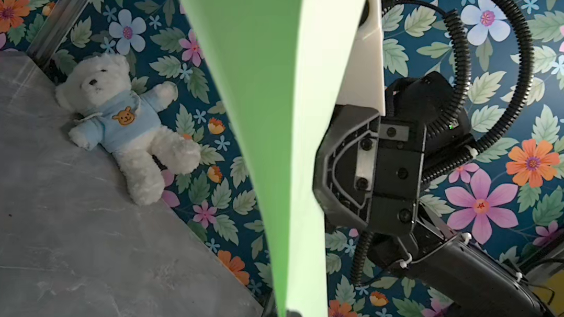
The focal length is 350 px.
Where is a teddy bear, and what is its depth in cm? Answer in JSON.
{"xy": [118, 123], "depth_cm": 70.0}
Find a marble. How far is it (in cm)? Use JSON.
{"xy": [20, 308], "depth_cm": 43.2}
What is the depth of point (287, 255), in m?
0.074
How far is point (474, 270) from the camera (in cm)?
35.6
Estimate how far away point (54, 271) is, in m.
0.492
